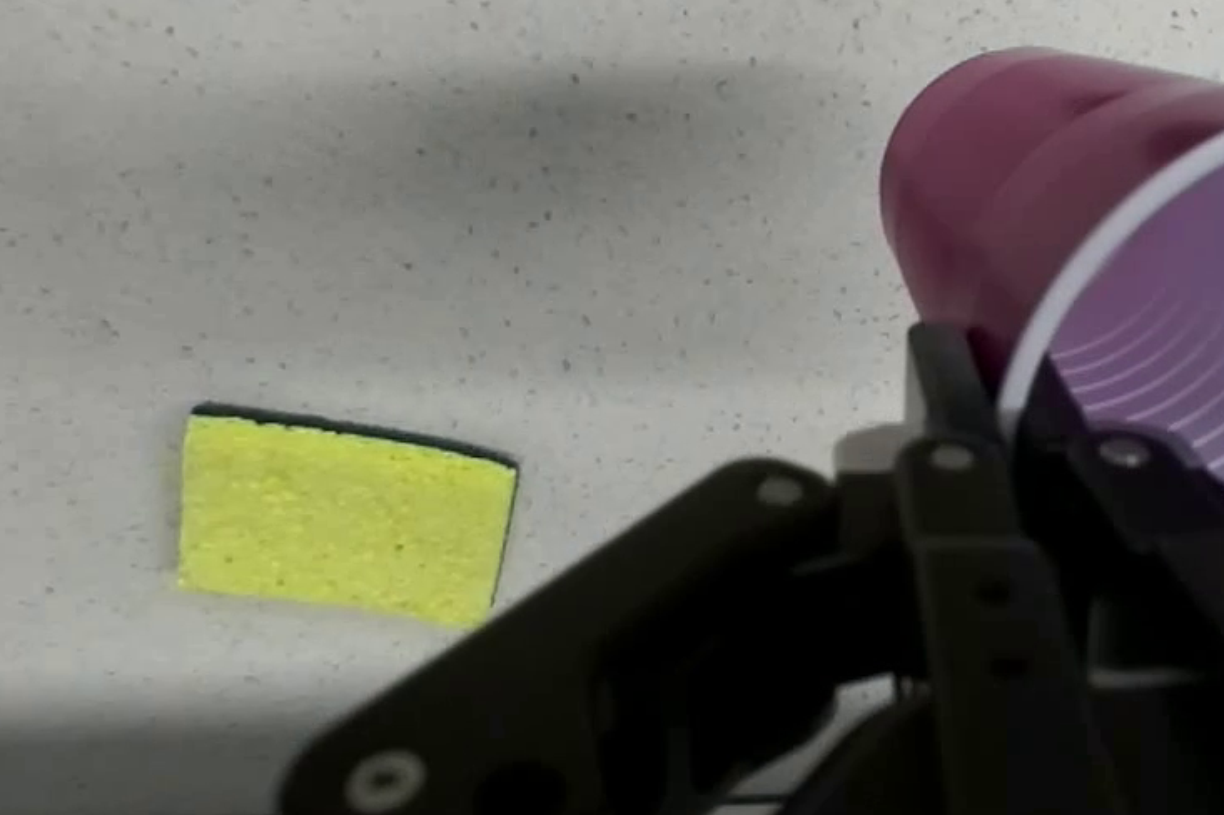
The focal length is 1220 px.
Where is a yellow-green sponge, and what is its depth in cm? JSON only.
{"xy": [343, 515], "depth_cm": 42.1}
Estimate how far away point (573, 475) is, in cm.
44.1
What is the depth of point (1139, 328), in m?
0.24
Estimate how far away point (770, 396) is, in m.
0.43
